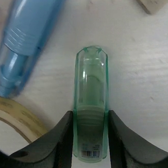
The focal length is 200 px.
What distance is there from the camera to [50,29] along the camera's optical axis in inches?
4.95

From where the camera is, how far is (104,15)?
0.413ft

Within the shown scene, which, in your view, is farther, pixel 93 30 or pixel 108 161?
pixel 108 161

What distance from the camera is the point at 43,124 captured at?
151 mm

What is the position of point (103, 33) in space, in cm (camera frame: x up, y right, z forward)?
(3.2, 1.3, 13.0)

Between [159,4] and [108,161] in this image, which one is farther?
[108,161]

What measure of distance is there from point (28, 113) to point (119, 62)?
0.074 meters

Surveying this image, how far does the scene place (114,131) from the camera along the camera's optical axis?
10.2 cm

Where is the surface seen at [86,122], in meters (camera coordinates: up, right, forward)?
(-0.026, 0.002, 0.135)

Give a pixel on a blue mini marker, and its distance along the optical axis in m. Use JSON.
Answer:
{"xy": [27, 27], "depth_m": 0.118}

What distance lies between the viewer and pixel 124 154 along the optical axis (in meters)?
0.073

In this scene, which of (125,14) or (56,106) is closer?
(125,14)

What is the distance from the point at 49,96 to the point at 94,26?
0.058 metres

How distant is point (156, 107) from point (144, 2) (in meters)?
0.074

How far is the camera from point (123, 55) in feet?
0.439

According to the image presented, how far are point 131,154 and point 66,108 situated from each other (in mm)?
85

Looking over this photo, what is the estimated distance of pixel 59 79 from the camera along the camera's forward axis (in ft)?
0.465

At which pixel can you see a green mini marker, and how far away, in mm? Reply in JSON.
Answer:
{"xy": [90, 79], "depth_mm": 129}

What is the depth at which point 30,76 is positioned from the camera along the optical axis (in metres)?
0.142
